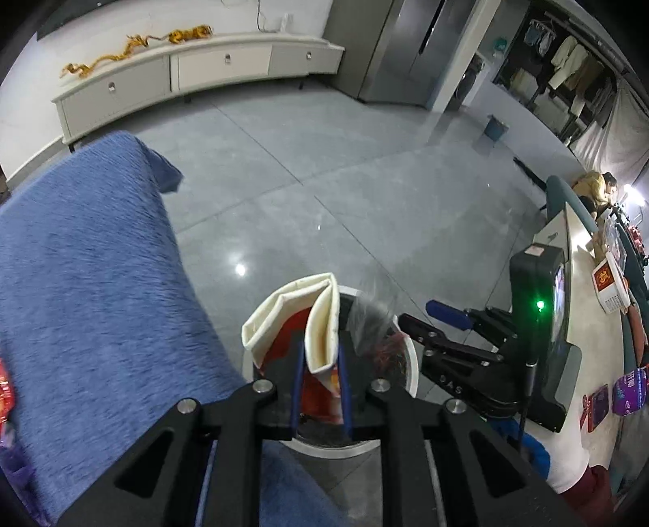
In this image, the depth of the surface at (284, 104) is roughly 120.2 cm.
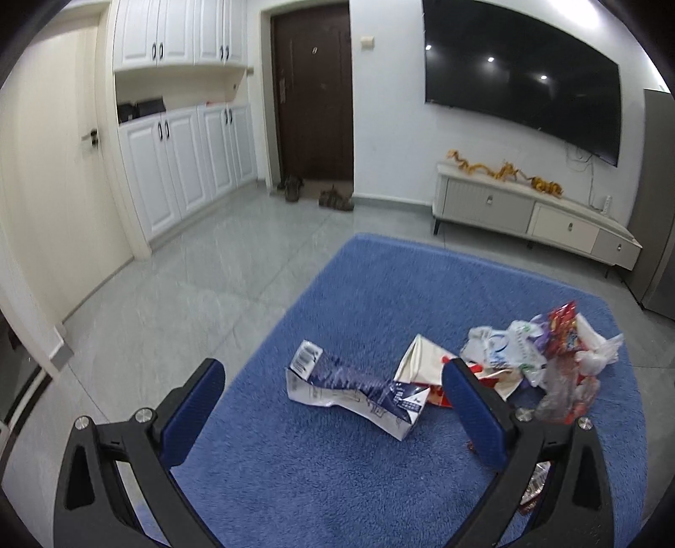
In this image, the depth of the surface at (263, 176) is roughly 255.7 cm.
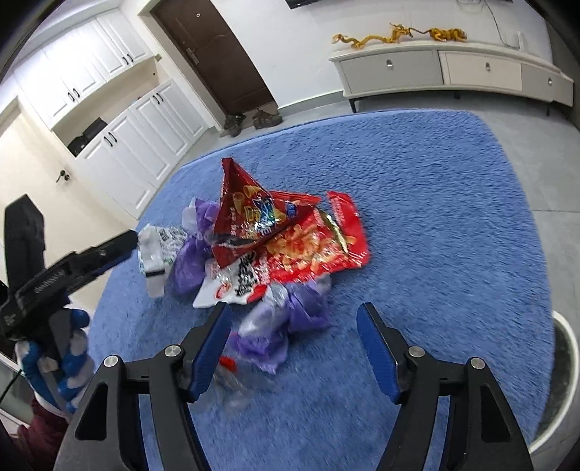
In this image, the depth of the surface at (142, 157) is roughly 175.4 cm.
